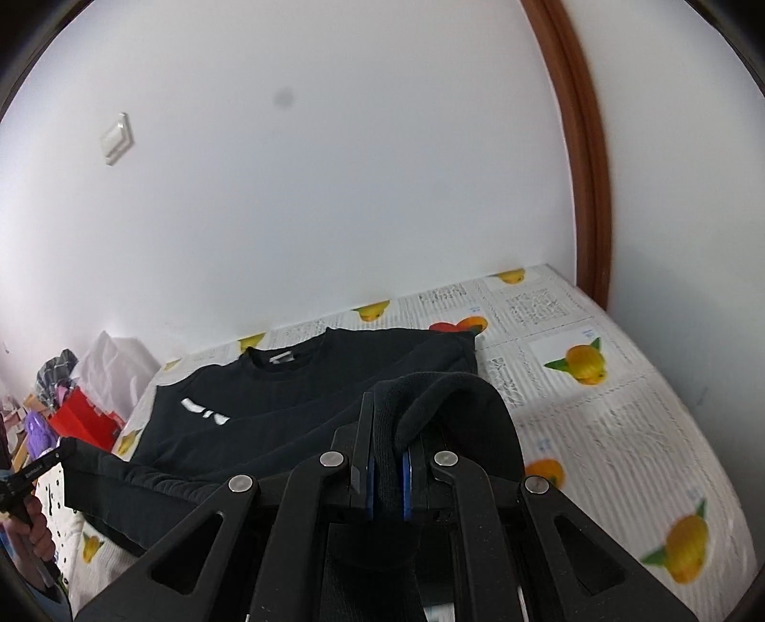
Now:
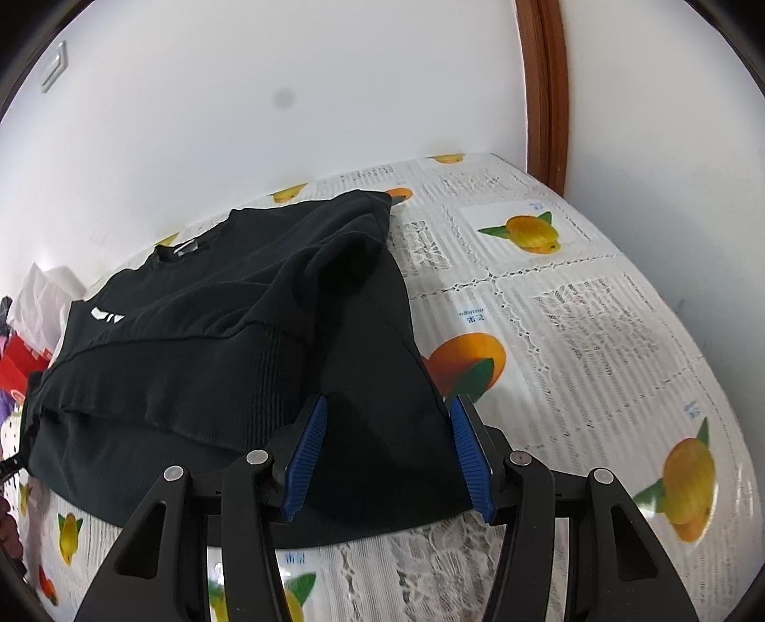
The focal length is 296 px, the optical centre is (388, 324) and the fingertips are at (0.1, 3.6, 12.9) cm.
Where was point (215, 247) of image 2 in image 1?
[316, 366]
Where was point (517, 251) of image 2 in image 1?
[573, 384]
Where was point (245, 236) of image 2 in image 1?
[345, 360]
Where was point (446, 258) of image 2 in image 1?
[521, 395]
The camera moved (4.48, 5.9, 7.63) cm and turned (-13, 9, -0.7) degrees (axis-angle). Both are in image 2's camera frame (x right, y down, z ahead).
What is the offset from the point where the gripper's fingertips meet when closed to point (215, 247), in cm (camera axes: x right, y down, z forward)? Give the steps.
In image 1: (316, 366)
Lens distortion: too large to triangulate
Depth ≈ 26.2 cm
Right of the camera ≈ -17.9 cm
Down from the camera ≈ -7.9 cm
Offset = (right, down, depth) − fingertips = (-17.9, -7.9, 26.2) − (0.1, 3.6, 12.9) = (-18.0, -11.5, 13.3) cm
Between the fingers? no
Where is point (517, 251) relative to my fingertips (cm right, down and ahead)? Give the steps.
In image 1: (573, 384)
Lens distortion: too large to triangulate
Depth ≈ 21.5 cm
Right of the camera ≈ 10.2 cm
Down from the camera ≈ -5.8 cm
Offset = (right, down, depth) − fingertips = (10.2, -5.8, 21.5) − (0.1, 3.6, 12.9) = (10.1, -9.4, 8.6) cm
Between the fingers? no
